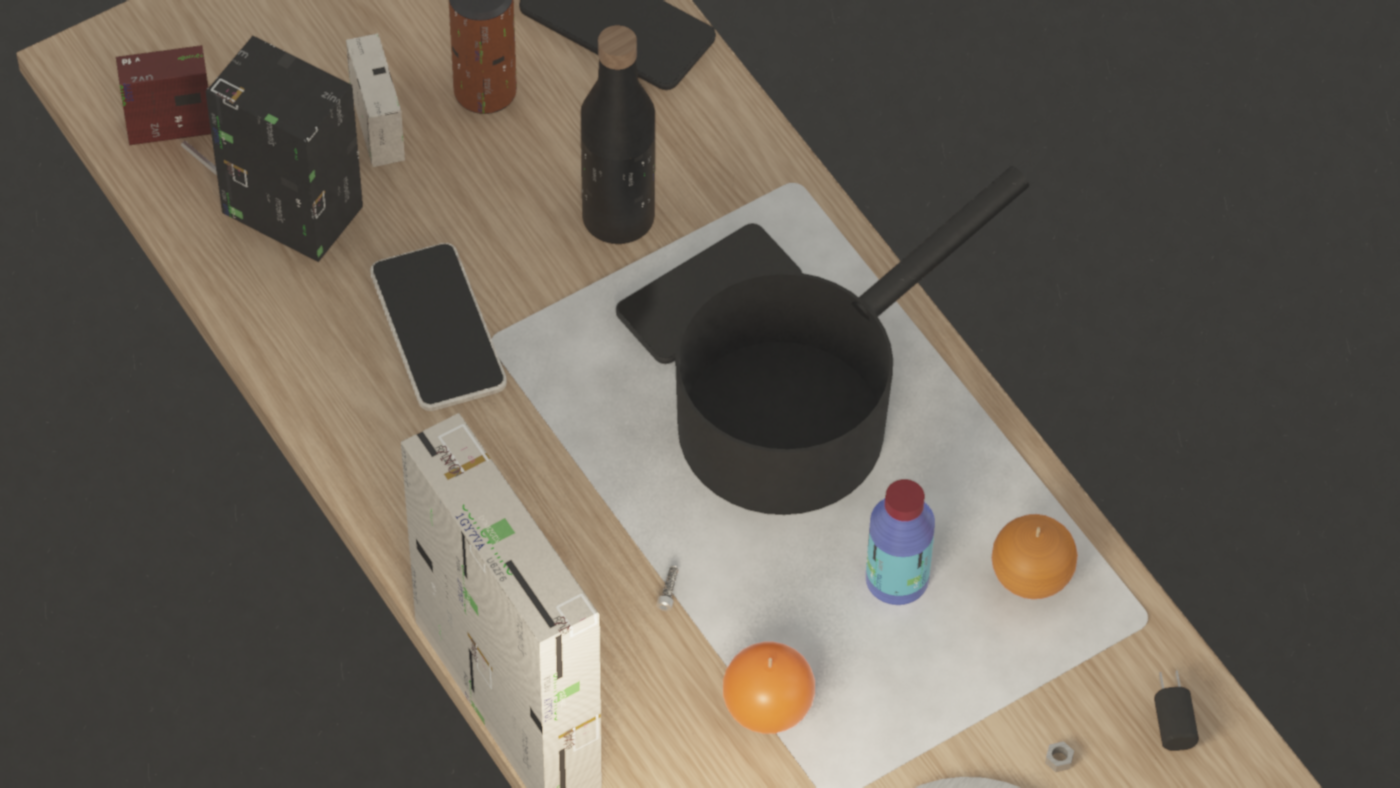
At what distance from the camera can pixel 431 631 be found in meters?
3.343

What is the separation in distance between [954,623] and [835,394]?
0.227m

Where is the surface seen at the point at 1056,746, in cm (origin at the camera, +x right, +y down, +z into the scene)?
(27.0, 26.7, 331.3)

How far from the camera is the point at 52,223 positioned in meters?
4.709

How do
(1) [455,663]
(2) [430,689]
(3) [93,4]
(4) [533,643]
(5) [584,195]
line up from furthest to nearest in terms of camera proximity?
(3) [93,4], (2) [430,689], (5) [584,195], (1) [455,663], (4) [533,643]

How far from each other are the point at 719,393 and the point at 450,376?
0.707 feet

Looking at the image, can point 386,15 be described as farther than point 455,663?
Yes

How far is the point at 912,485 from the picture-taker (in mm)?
3308

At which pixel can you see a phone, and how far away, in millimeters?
[651, 22], 3694 millimeters

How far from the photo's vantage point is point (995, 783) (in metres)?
3.289

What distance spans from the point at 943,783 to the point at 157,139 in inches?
34.50

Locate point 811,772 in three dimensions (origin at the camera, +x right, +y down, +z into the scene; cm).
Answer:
(8.4, 28.6, 330.7)

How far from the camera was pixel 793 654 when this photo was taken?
10.816 ft

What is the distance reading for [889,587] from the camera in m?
3.369

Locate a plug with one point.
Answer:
(1176, 717)

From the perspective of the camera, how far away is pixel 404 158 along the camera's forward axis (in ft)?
11.871

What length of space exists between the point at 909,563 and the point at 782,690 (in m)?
0.148

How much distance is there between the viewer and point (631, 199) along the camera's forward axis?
138.93 inches

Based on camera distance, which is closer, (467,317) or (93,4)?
(467,317)
